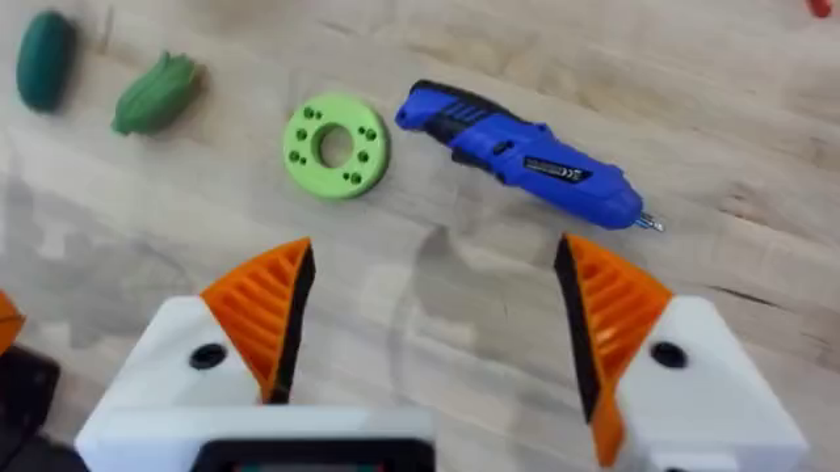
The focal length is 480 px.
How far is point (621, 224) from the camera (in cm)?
36.4
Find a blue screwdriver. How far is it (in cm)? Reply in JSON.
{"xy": [503, 144], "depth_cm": 36.7}
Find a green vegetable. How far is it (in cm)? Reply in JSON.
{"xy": [162, 92], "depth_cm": 41.6}
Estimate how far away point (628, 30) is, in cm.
39.3
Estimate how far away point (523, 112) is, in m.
0.406
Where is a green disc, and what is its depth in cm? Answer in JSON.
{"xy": [334, 110], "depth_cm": 40.5}
